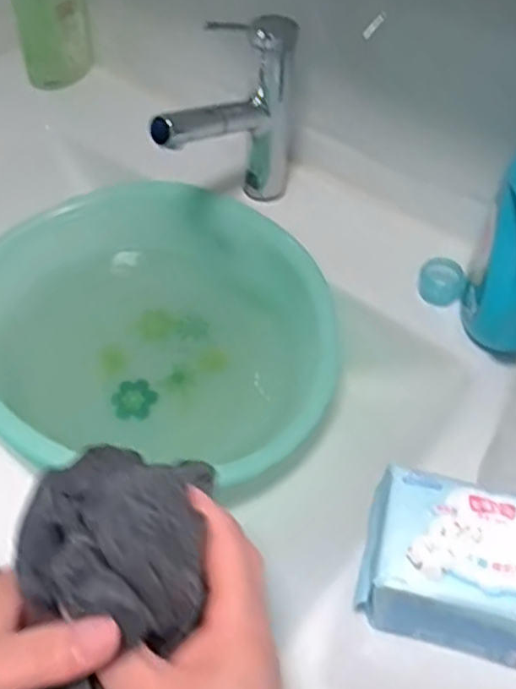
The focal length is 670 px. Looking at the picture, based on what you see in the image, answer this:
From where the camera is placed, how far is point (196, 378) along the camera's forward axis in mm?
712

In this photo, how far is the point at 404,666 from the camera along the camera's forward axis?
0.447m

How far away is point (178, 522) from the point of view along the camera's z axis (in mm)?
300

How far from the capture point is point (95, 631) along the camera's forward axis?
272 mm

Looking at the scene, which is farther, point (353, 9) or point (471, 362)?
point (353, 9)

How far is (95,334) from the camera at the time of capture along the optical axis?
740 millimetres

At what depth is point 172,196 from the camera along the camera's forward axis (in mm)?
753

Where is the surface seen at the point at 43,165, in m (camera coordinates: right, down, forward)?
(-0.292, -0.244, 0.886)

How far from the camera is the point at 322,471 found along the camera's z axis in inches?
24.64

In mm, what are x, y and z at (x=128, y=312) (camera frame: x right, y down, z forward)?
(-144, -38, 750)

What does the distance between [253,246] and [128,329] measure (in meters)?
0.166

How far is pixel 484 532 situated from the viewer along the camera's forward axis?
16.90 inches

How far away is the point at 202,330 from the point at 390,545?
0.369m

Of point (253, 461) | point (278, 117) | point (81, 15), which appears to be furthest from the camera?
point (81, 15)

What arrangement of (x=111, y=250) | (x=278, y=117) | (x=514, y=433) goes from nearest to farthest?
(x=514, y=433), (x=278, y=117), (x=111, y=250)

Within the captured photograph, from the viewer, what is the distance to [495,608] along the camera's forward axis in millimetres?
403

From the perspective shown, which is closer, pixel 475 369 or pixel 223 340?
pixel 475 369

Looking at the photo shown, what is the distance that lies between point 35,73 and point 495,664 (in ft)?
2.832

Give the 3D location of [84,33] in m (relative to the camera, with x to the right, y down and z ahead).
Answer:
(-0.241, -0.430, 0.875)

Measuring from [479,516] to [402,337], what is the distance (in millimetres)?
249

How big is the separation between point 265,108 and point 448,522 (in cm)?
42.8

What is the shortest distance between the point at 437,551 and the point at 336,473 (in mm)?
201

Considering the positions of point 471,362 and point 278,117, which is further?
point 278,117
